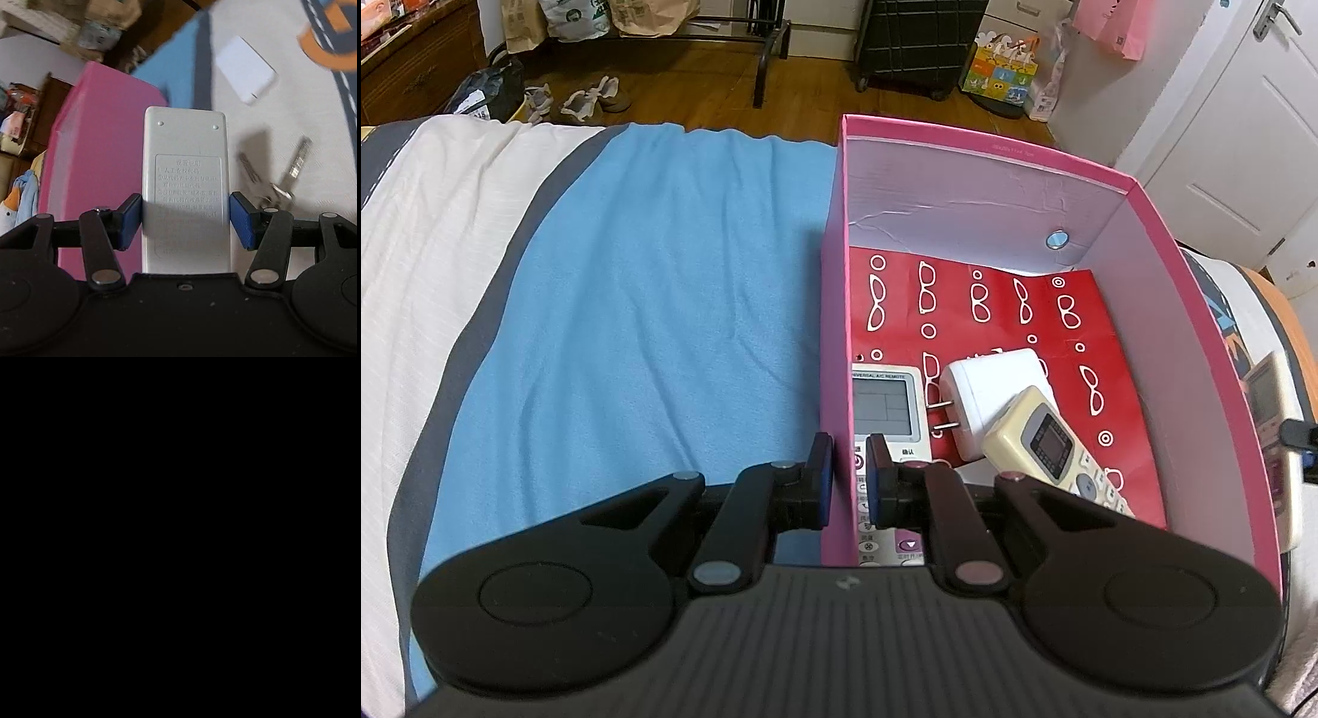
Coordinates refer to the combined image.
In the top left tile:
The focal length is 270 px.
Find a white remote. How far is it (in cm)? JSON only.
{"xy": [185, 170], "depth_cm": 13.3}
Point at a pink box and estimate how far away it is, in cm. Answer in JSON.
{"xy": [102, 141], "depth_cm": 26.4}
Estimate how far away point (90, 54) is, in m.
1.679
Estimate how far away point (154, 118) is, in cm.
14.0
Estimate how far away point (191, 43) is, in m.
0.342
